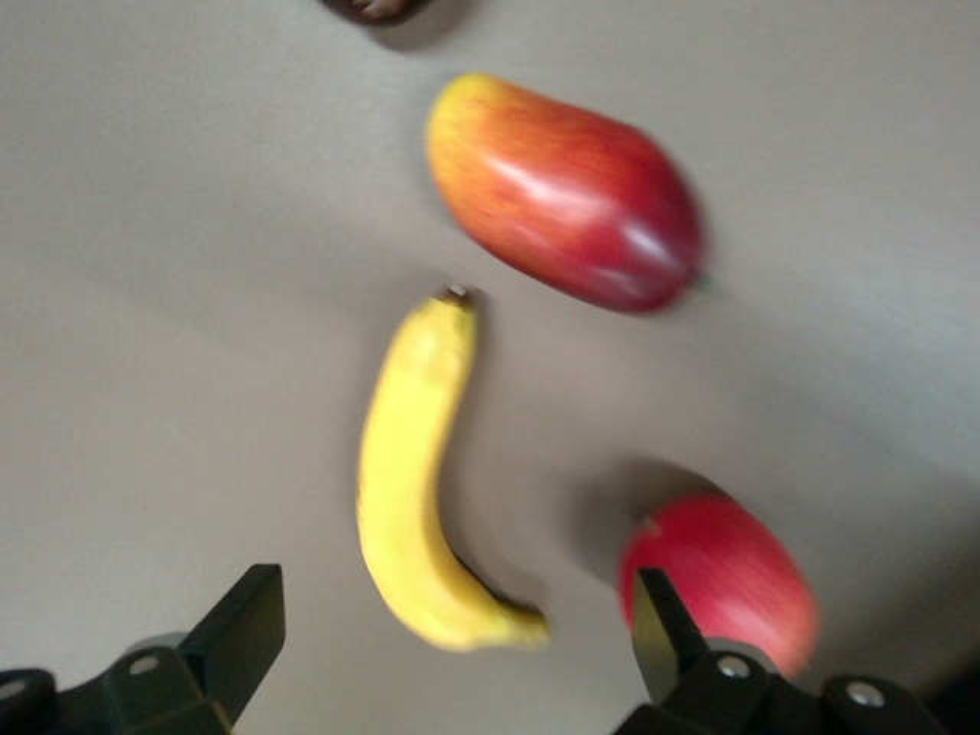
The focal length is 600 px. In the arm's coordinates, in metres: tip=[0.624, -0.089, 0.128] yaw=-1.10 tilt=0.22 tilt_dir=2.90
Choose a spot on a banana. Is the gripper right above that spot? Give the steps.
Banana: pixel (421, 489)
Spot straight below the gripper: (513, 429)
Offset right in the picture ≈ -0.039 m
Offset up in the picture ≈ -0.019 m
Picture right, in the arm's axes = (cos(yaw), sin(yaw)) = (cos(-1.10), sin(-1.10)) = (0.454, -0.891)
Picture up, in the arm's axes = (-sin(yaw), cos(yaw)) = (0.891, 0.454)
Move = offset right × picture right + offset up × picture up = -0.039 × (0.454, -0.891) + (-0.019) × (0.891, 0.454) = (-0.035, 0.026) m
Target = tip + move = (0.624, -0.089) + (-0.035, 0.026) = (0.589, -0.063) m
Distance to move = √((-0.035)² + 0.026²) = 0.044 m
Lined up (within 0.02 m)? 0.044 ≥ 0.02, so no
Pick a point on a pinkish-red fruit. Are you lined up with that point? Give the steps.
Pinkish-red fruit: pixel (720, 579)
Spot straight below the gripper: (513, 429)
Offset right in the picture ≈ 0.088 m
Offset up in the picture ≈ -0.036 m
Picture right, in the arm's axes = (cos(yaw), sin(yaw)) = (cos(-1.10), sin(-1.10)) = (0.454, -0.891)
Picture up, in the arm's axes = (-sin(yaw), cos(yaw)) = (0.891, 0.454)
Move = offset right × picture right + offset up × picture up = 0.088 × (0.454, -0.891) + (-0.036) × (0.891, 0.454) = (0.008, -0.095) m
Target = tip + move = (0.624, -0.089) + (0.008, -0.095) = (0.632, -0.184) m
Distance to move = √(0.008² + (-0.095)²) = 0.095 m
Lined up (within 0.02 m)? 0.095 ≥ 0.02, so no
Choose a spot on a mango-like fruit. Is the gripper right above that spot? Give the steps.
Mango-like fruit: pixel (567, 195)
Spot straight below the gripper: (513, 429)
Offset right in the picture ≈ 0.027 m
Offset up in the picture ≈ 0.108 m
Picture right, in the arm's axes = (cos(yaw), sin(yaw)) = (cos(-1.10), sin(-1.10)) = (0.454, -0.891)
Picture up, in the arm's axes = (-sin(yaw), cos(yaw)) = (0.891, 0.454)
Move = offset right × picture right + offset up × picture up = 0.027 × (0.454, -0.891) + 0.108 × (0.891, 0.454) = (0.108, 0.025) m
Target = tip + move = (0.624, -0.089) + (0.108, 0.025) = (0.732, -0.064) m
Distance to move = √(0.108² + 0.025²) = 0.111 m
Lined up (within 0.02 m)? 0.111 ≥ 0.02, so no
